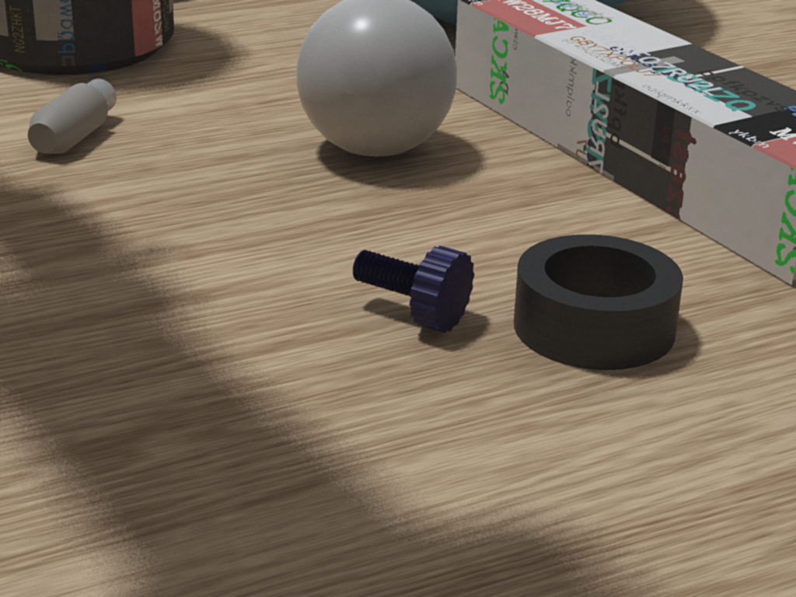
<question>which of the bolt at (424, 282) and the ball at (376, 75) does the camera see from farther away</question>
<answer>The ball sits farther back.</answer>
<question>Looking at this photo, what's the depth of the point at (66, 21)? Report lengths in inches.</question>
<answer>The point at (66, 21) sits about 23.1 inches away.</answer>
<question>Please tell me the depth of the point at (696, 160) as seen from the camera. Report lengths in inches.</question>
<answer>Roughly 18.9 inches from the viewpoint.</answer>
